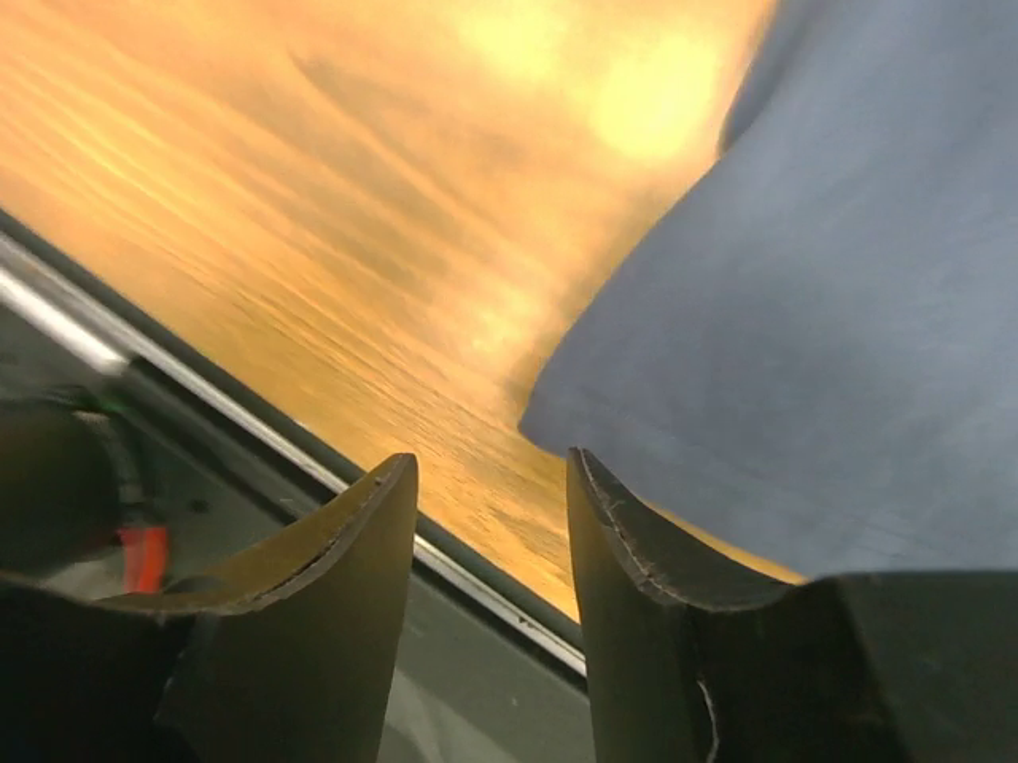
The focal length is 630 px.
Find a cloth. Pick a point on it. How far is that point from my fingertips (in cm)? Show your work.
Where the fingertips would meet: pixel (490, 467), depth ≈ 14.9 cm
Cloth: pixel (789, 369), depth ≈ 17.9 cm
Forward = object depth - fingertip depth = 17.9 - 14.9 = 3.0 cm
Right of the fingertips ≈ 8.5 cm
Down from the fingertips ≈ -2.4 cm
Total distance = sqrt(forward^2 + right^2 + down^2) = sqrt(3.0^2 + 8.5^2 + (-2.4)^2) = 9.3 cm
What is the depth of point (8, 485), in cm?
18.8
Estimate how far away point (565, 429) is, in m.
0.202
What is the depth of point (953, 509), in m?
0.176
